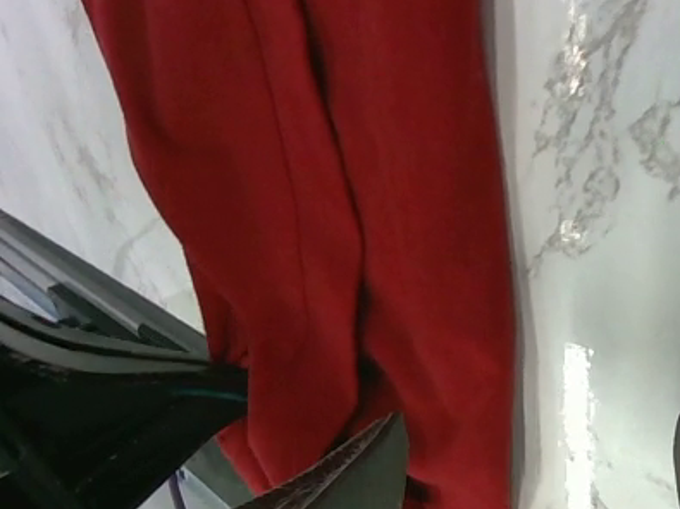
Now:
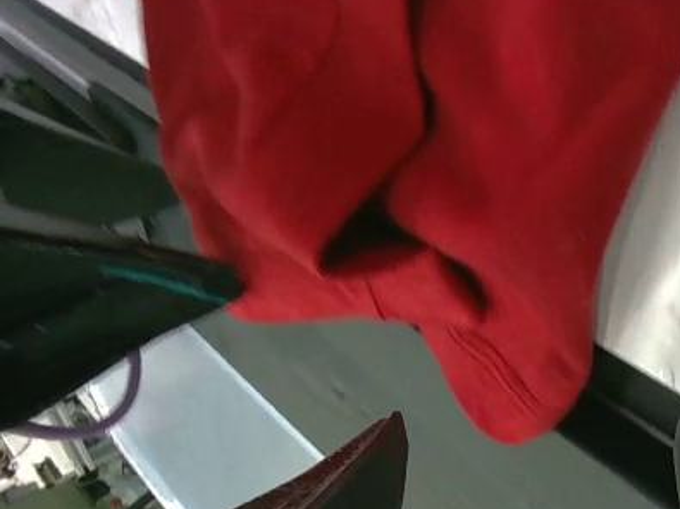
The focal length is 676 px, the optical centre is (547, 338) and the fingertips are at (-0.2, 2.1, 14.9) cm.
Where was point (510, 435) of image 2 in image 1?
out of view
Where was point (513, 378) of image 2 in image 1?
out of view
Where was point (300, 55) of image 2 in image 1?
[287, 349]
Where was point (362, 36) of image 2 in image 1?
[326, 344]
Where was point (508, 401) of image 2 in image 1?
out of view
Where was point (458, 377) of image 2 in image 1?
out of view
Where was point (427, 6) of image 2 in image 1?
[367, 318]
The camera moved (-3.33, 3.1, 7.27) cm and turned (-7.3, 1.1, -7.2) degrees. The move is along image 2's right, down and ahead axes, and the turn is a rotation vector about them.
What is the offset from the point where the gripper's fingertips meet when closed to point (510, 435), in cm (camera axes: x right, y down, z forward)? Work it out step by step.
In image 1: out of view, so can't triangulate
Depth: about 18.3 cm
Right of the camera = (x - centre x) * depth / focal length = (510 - 547) * 18.3 / 676 = -1.0 cm
Down from the camera = (y - centre y) * depth / focal length = (435 - 338) * 18.3 / 676 = 2.6 cm
From the fingertips = (right, down, depth) - fingertips = (-1.0, 2.6, 18.3) - (-0.2, 2.1, 14.9) = (-0.8, 0.5, 3.4) cm
Would the fingertips close on that exact spot? no
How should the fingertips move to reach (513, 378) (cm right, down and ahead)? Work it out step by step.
In image 1: out of view, so can't triangulate
Depth: about 17.2 cm
Right of the camera = (x - centre x) * depth / focal length = (513 - 547) * 17.2 / 676 = -0.9 cm
Down from the camera = (y - centre y) * depth / focal length = (378 - 338) * 17.2 / 676 = 1.0 cm
From the fingertips = (right, down, depth) - fingertips = (-0.9, 1.0, 17.2) - (-0.2, 2.1, 14.9) = (-0.7, -1.1, 2.3) cm
Would the fingertips close on that exact spot? no
